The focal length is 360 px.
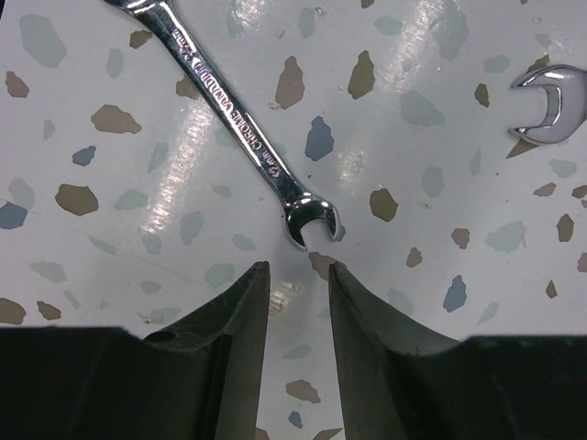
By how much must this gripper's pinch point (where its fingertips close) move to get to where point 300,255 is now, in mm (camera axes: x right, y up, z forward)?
(1, 4, 24)

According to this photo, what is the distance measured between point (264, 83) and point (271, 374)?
5.66 inches

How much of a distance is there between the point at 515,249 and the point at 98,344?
18.9 cm

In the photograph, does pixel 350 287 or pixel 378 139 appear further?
pixel 378 139

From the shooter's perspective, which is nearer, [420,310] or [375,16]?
[375,16]

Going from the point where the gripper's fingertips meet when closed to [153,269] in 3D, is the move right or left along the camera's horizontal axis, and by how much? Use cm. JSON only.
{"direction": "left", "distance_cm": 6.9}

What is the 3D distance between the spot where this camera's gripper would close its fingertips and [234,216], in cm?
4.1

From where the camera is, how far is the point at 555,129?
16.1cm

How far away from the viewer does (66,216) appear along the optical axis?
0.165 metres

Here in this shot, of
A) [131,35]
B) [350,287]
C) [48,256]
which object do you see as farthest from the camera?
[48,256]

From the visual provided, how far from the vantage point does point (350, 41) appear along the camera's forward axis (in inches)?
5.92

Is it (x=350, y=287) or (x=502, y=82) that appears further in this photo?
(x=502, y=82)

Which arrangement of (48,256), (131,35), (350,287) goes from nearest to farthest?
(350,287)
(131,35)
(48,256)

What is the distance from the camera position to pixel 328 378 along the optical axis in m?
0.191

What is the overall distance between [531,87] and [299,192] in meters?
0.112

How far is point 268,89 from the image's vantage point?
0.154 m

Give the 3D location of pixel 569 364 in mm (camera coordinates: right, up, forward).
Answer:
(24, -12, 32)

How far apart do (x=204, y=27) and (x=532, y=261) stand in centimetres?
18.7

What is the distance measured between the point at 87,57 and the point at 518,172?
196 mm

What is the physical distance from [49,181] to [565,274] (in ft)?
0.826

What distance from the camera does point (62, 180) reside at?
16.1 cm

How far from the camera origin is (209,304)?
0.320 ft

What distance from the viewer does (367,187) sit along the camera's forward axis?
0.166m

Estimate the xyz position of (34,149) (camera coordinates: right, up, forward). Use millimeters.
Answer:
(-118, 34, 157)

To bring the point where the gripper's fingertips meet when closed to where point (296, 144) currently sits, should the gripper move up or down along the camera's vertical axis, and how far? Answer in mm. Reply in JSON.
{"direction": "up", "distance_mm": 54}

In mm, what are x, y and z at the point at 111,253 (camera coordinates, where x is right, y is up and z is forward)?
(-90, -13, 171)

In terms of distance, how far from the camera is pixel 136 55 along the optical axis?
0.489 ft
